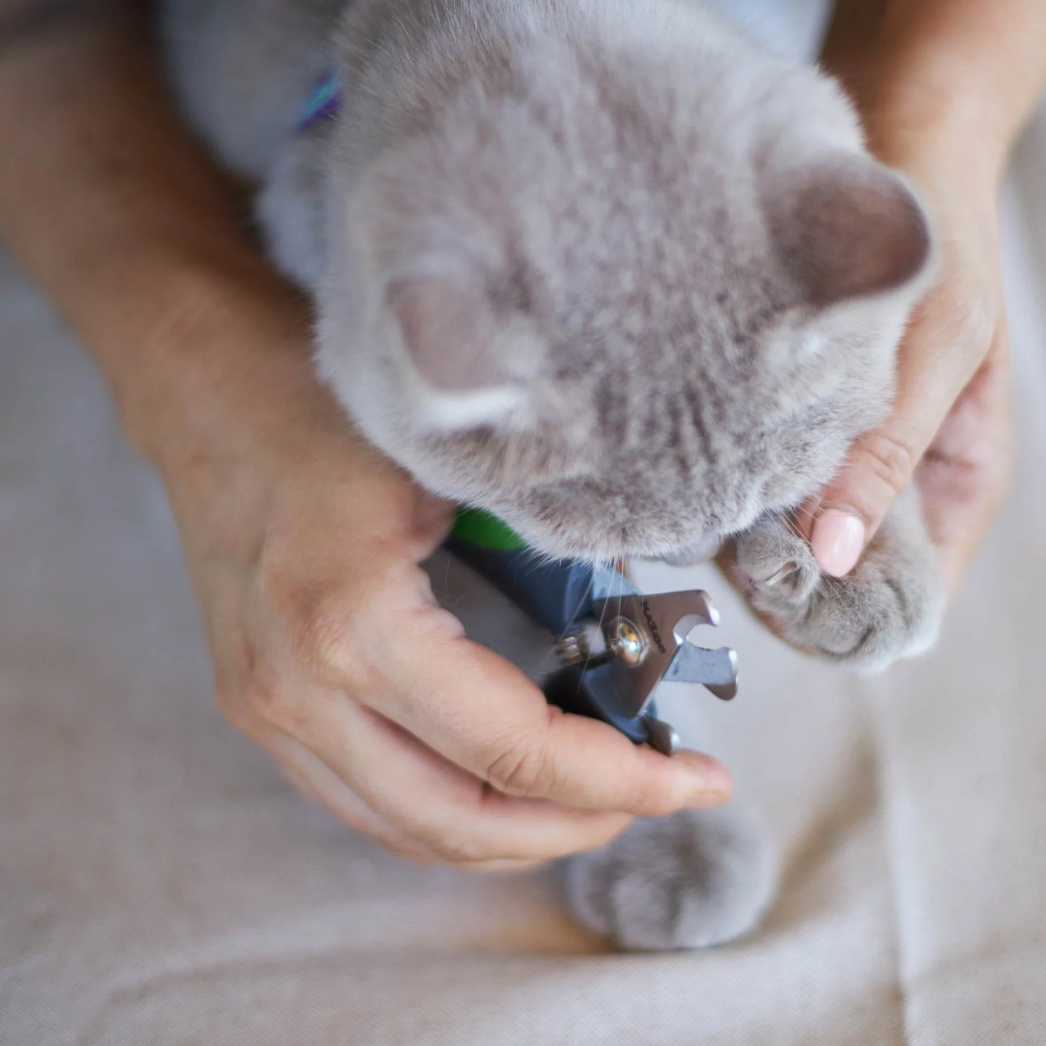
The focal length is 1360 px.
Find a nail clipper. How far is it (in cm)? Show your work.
Pixel: (601, 630)
Opposite edges: (455, 525), (729, 699)
Size in pixels = √((729 − 455)² + (699 − 525)²) = 325 px
Actual size ≈ 6.8 cm
Distance = focal length × actual size ÷ size in pixels = 1360 × 6.8 ÷ 325 = 28.5 cm
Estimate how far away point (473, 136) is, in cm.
25.0
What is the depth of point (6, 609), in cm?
34.9
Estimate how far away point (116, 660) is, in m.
0.34
